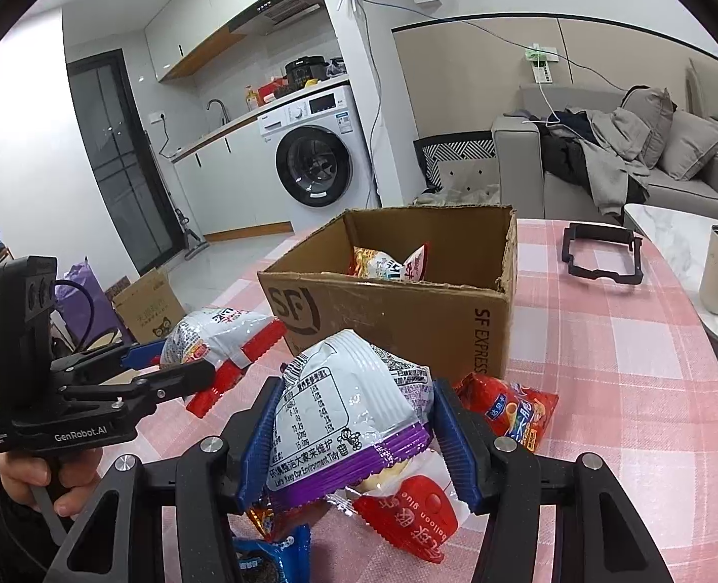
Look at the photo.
From the lens, point <570, 217> is about 112.1 cm away.
The real-world distance between point <427, 407> and point <312, 311> is approximately 17.2 cm.
The actual distance between point <570, 217> and point <439, 431> is close to 142.5 cm.
